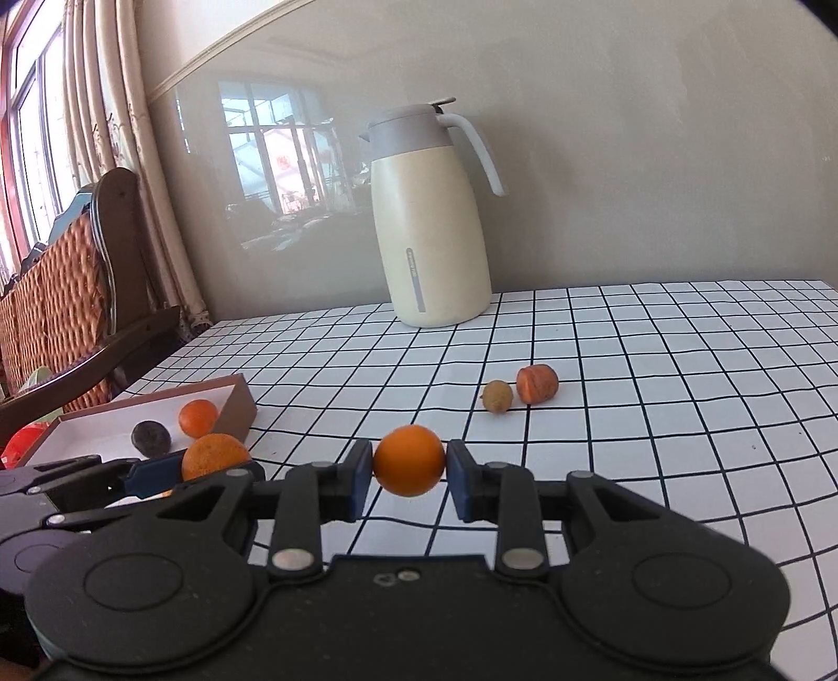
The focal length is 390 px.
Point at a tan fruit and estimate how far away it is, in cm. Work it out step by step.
Position in the image: (497, 397)
Edge pixels: (497, 380), (497, 414)
Size in the image = 414 - 380 = 34 px
Real size ≈ 2.6 cm
Depth = focal length * real size / size in the image = 390 * 2.6 / 34 = 29.8 cm
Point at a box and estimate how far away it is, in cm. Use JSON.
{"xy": [239, 406], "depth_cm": 33.8}
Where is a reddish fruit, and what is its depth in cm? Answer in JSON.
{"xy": [538, 384], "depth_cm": 29.0}
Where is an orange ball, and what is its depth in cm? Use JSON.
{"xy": [408, 467], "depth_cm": 13.0}
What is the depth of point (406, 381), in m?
0.381
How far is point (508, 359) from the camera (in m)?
0.376
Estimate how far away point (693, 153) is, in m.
0.379
